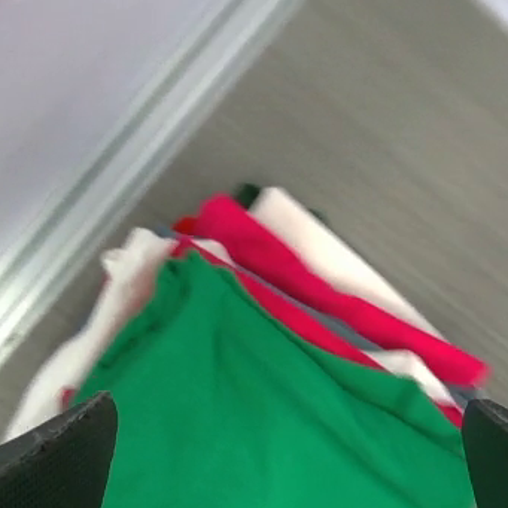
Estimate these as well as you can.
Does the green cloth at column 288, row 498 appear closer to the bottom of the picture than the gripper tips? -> Yes.
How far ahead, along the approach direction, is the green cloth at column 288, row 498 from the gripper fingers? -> The axial distance from the jaws to the green cloth at column 288, row 498 is 5.2cm.
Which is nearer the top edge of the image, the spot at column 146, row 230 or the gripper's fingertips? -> The spot at column 146, row 230 is nearer the top of the image than the gripper's fingertips.
